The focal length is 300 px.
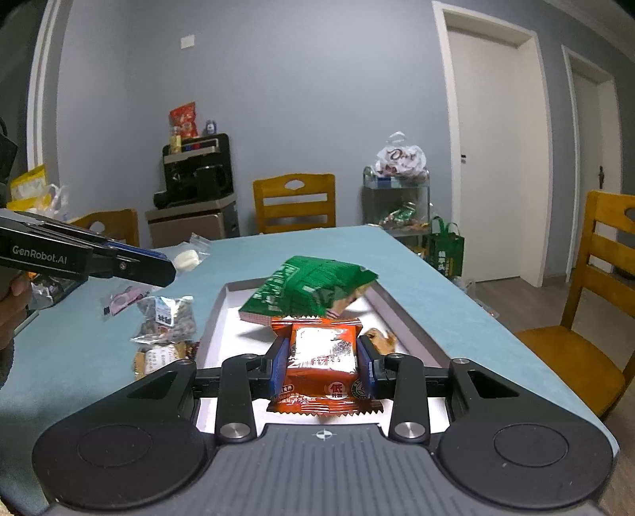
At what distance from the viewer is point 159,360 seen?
231 mm

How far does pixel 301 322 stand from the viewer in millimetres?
155

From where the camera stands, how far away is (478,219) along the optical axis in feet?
5.855

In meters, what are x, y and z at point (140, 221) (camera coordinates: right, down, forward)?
(-1.115, -0.311, 1.528)

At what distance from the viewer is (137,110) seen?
1297 mm

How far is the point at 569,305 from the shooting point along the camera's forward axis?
71.4cm

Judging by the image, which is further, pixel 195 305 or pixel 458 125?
pixel 458 125

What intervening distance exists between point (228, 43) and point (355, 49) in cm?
71.2

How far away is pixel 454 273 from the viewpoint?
1.624 metres

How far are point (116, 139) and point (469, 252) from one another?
7.803ft

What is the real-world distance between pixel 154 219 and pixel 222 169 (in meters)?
0.436

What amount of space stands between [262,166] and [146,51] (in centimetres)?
112.6

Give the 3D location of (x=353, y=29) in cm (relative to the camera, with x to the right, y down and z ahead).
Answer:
(16.5, -136.9, 123.6)

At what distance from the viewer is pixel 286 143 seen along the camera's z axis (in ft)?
4.809

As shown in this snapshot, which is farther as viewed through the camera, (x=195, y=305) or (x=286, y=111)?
(x=286, y=111)

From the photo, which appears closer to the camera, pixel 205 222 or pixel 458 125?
pixel 205 222

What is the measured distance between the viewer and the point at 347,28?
4.042 ft

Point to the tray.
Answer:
(401, 317)
